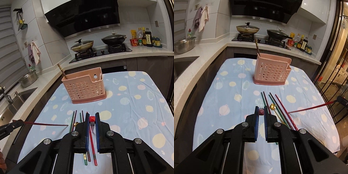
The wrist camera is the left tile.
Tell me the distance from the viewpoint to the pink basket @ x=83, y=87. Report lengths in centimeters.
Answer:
About 41.1 centimeters from the camera.
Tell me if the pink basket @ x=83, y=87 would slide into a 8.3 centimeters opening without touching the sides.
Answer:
No.
